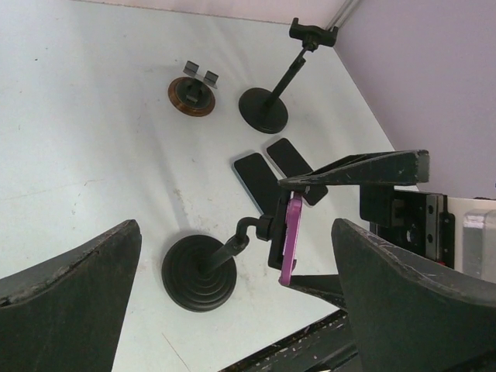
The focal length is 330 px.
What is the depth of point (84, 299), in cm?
9.6
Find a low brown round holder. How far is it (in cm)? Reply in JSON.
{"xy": [191, 97], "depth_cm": 62.4}
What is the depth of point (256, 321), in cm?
49.9
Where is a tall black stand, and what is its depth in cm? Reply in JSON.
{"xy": [264, 108], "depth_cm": 69.6}
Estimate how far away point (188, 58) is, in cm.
69.7
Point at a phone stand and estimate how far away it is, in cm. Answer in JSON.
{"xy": [201, 273], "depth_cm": 48.2}
